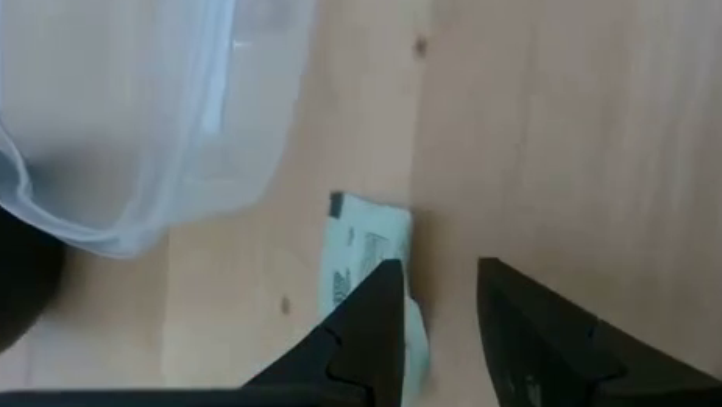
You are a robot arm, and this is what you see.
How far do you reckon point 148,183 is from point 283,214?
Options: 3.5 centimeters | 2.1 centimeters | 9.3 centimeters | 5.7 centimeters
5.7 centimeters
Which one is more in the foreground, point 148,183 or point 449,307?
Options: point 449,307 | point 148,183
point 449,307
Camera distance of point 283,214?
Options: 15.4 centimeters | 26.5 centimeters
15.4 centimeters
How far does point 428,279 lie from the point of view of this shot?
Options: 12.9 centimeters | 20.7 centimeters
12.9 centimeters
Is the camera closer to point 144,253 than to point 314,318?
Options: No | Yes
No
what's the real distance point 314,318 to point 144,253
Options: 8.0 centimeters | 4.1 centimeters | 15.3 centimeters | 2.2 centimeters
8.0 centimeters
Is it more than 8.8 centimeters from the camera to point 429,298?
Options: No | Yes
Yes
